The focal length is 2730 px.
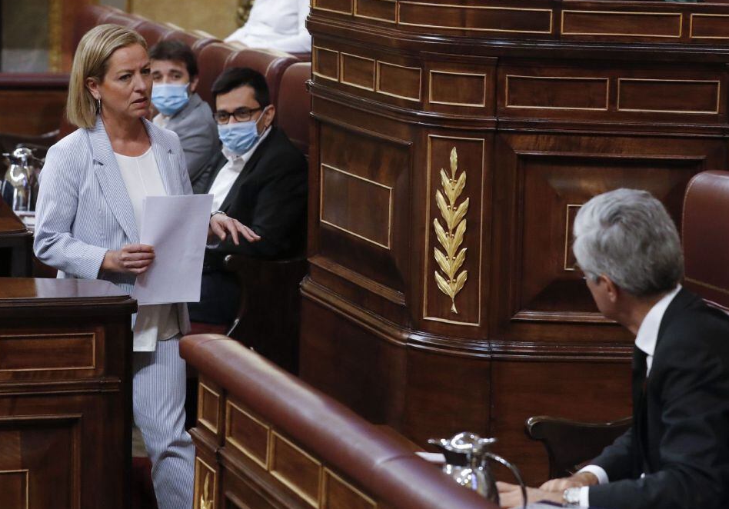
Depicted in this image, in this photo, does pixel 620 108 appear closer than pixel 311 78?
Yes

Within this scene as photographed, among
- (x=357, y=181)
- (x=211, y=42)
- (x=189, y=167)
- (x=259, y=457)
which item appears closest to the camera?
(x=259, y=457)

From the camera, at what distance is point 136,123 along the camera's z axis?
7343 mm

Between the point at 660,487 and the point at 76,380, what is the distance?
2510 millimetres

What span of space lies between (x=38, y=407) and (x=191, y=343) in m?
1.12

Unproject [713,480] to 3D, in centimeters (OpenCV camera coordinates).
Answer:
(55, 36, 430)

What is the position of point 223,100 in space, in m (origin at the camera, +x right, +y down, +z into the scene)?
(-0.51, -0.56, 9.83)

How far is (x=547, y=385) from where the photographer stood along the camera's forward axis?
24.3 ft

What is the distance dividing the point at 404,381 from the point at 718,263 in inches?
84.8

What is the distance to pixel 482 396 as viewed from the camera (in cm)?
744

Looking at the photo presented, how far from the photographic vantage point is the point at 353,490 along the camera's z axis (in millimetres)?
4293

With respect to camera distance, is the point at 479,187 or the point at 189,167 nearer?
the point at 479,187

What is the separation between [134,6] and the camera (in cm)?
2065

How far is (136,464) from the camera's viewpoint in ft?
30.3

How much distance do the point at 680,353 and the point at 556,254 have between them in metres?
3.00

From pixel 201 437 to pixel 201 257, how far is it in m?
1.75

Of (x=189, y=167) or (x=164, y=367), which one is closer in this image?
(x=164, y=367)

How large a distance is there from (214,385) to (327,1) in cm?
308

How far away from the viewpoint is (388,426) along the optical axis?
7758 mm

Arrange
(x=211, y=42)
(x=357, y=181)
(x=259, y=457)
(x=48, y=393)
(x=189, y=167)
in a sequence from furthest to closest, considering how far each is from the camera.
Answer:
1. (x=211, y=42)
2. (x=189, y=167)
3. (x=357, y=181)
4. (x=48, y=393)
5. (x=259, y=457)

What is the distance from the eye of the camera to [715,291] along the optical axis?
563 centimetres

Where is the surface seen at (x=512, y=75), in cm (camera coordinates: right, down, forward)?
(39, -47, 720)

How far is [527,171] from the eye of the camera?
731 centimetres
